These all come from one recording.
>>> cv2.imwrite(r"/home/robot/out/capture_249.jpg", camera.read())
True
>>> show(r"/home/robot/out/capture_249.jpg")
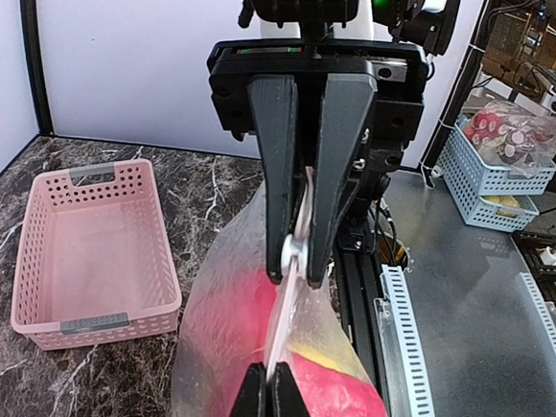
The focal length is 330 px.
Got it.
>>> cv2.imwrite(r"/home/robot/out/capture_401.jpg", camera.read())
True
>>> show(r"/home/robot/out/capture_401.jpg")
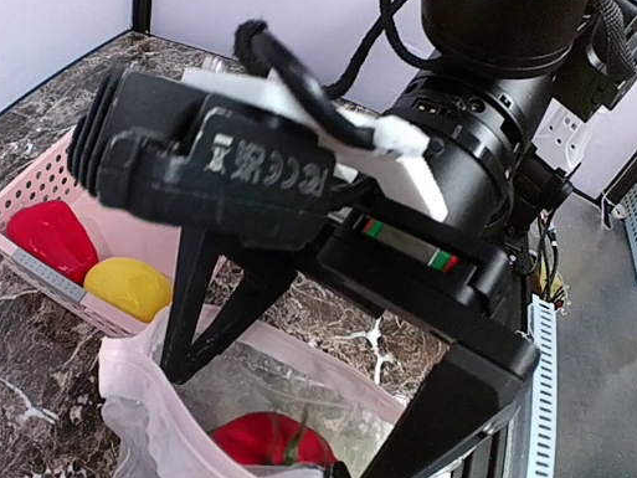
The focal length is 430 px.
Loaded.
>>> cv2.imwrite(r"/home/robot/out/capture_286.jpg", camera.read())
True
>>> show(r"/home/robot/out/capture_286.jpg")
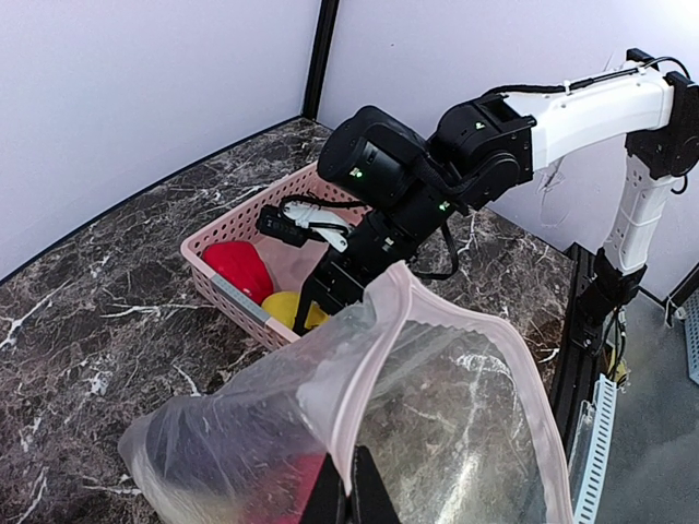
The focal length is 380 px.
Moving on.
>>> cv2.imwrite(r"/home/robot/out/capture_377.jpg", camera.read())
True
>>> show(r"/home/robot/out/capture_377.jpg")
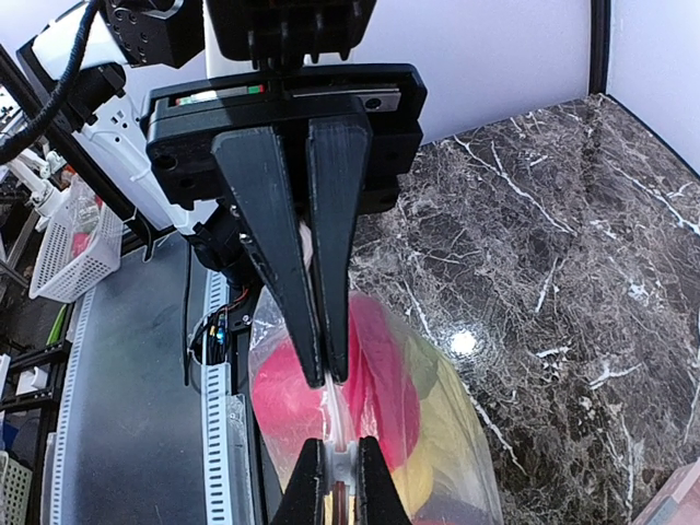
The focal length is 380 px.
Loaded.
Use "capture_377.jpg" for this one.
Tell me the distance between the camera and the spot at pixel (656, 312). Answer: It's roughly 335mm from the lens.
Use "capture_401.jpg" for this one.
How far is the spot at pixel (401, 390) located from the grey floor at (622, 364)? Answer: roughly 366mm
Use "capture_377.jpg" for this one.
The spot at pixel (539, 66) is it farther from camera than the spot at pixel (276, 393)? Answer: Yep
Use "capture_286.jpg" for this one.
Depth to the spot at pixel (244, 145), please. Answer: It's about 728mm away.
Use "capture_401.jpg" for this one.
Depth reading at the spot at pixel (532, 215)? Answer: Its depth is about 540mm.
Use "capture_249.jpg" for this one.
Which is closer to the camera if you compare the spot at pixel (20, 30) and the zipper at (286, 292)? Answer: I'd say the zipper at (286, 292).
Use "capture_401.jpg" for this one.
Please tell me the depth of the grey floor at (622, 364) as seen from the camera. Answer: Maybe 480mm.
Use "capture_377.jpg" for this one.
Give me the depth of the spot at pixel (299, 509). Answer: About 61mm from the camera.
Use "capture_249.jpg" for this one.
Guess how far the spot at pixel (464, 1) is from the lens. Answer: 518mm.
